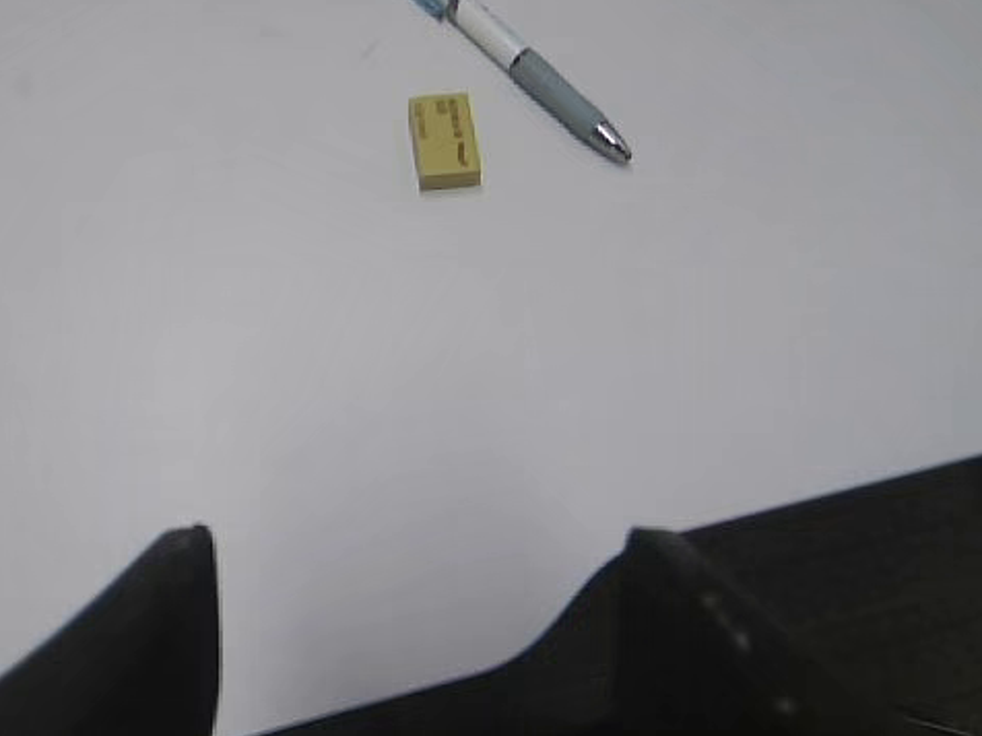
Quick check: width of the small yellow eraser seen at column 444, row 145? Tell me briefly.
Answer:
Around 2.2 cm across.
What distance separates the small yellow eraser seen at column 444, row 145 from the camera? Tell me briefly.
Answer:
Close to 35.3 cm.
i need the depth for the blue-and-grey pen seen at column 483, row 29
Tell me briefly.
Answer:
Estimated at 37.6 cm.
